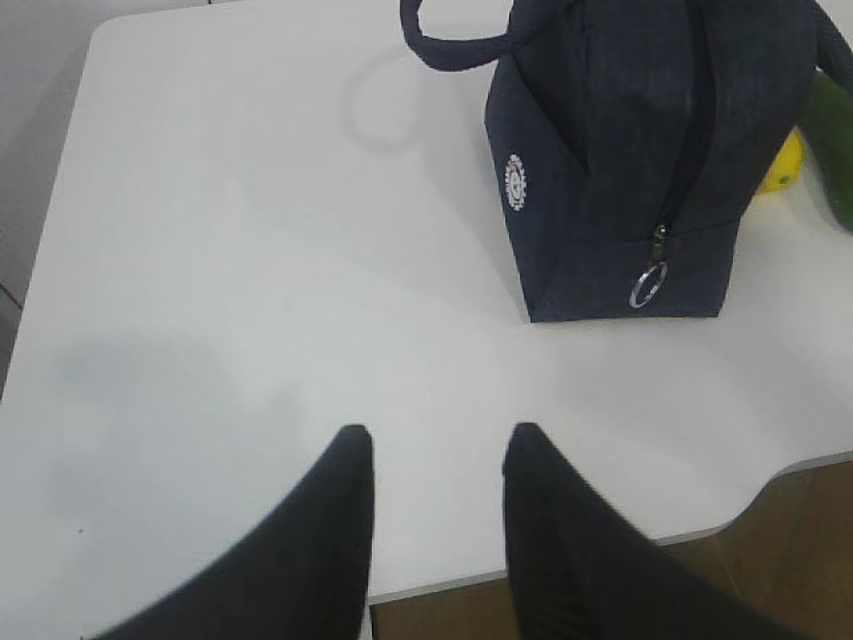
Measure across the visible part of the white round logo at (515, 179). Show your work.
Physical size ≈ 3.3 cm
Edge pixels: (515, 155), (515, 210)
Size in the image = 210 - 155 = 55 px
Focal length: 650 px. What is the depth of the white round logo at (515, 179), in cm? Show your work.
Depth = focal length × physical size / size in the image = 650 × 3.3 / 55 = 39.0 cm
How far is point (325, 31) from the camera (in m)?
0.631
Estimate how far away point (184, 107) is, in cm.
57.0
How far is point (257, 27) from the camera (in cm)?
64.0
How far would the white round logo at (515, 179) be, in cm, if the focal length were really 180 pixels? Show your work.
Depth = focal length × physical size / size in the image = 180 × 3.3 / 55 = 10.8 cm
